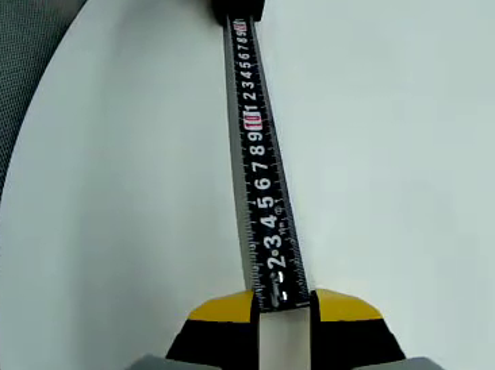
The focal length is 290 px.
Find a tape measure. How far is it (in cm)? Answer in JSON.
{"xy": [265, 222], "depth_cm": 13.2}
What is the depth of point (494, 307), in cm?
11.9
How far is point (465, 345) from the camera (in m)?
0.110
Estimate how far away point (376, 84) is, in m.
0.195
